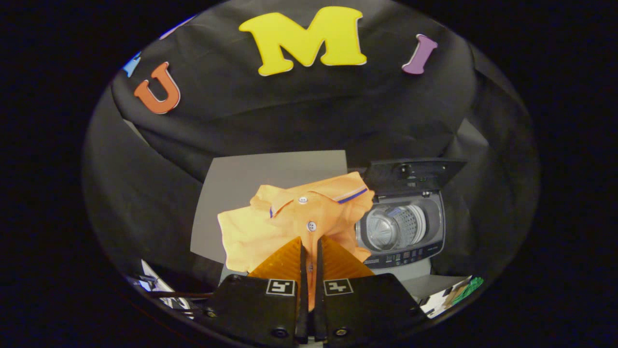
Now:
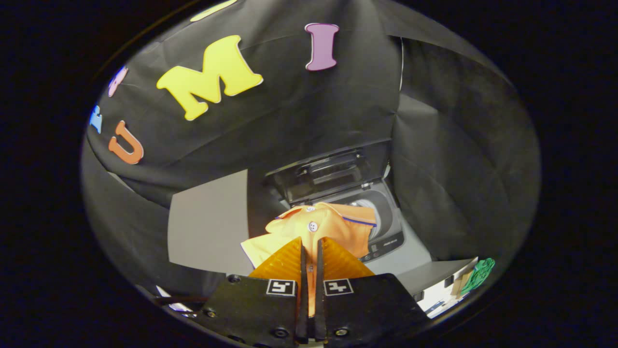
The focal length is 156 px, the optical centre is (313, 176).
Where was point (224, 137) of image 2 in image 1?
[288, 106]
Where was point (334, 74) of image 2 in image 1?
[417, 81]
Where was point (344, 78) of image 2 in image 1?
[424, 87]
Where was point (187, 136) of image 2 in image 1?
[246, 93]
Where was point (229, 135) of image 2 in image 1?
[295, 105]
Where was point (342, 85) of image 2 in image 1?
[421, 94]
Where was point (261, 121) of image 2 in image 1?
[337, 101]
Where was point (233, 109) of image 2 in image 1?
[317, 80]
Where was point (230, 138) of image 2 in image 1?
[294, 109]
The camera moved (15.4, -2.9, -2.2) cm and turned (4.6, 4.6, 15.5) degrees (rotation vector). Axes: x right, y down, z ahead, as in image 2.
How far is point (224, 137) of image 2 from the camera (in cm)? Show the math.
In image 1: (288, 106)
Lens distortion: too large to triangulate
Estimated depth ≈ 51.6 cm
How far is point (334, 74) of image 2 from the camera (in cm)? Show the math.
In image 1: (417, 81)
Lens distortion: too large to triangulate
Estimated depth ≈ 40.3 cm
